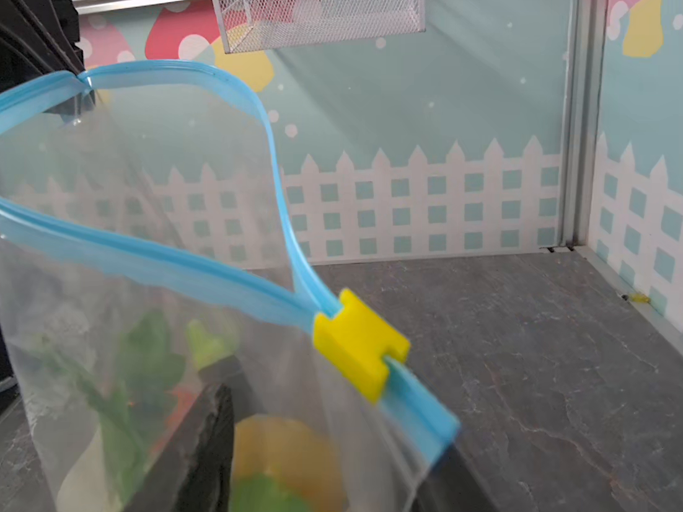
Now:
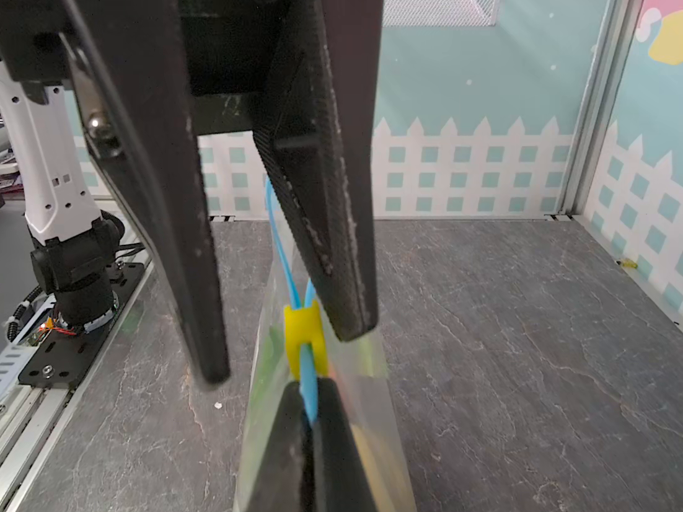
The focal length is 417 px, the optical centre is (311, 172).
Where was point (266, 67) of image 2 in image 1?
moved
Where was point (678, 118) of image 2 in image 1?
[663, 115]
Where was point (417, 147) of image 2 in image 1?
[385, 180]
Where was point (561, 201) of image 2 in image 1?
[560, 232]
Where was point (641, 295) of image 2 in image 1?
[651, 335]
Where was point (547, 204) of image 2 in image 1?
[545, 236]
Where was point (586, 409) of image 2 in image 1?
[561, 487]
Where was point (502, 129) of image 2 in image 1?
[477, 154]
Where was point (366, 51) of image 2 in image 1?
moved
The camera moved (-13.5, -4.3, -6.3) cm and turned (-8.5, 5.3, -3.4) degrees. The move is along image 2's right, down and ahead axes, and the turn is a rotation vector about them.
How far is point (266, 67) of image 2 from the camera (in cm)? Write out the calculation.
In image 1: it moved, so can't triangulate
Depth by eye ≈ 12.8 cm
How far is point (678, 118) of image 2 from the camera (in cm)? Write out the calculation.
In image 1: (663, 115)
Lens distortion: small
Without the rotation = (663, 115) rotated by (8.5, -5.3, 3.4) degrees = (614, 76)
Shift in x = 614 − 678 = -64 px
Pixels from centre = 614 − 311 = 303 px
Depth = (focal length × move right − pixels from centre × move ahead) ÷ shift = (417 × (-13.5) − 303 × (-6.3)) ÷ (-64) = (-5629.5 − (-1908.9)) ÷ (-64) = -3720.6 ÷ (-64) = 58.1 cm
